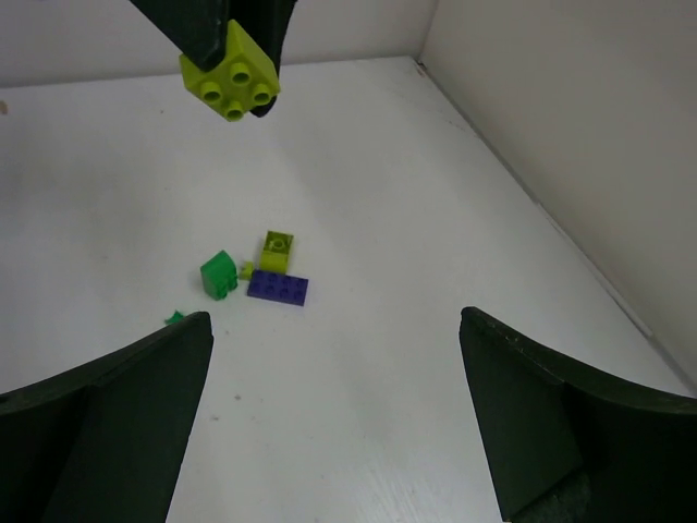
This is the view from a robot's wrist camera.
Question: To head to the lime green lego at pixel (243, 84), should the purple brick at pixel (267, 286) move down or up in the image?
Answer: up

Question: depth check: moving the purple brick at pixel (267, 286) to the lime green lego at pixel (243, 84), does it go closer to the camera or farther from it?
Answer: closer

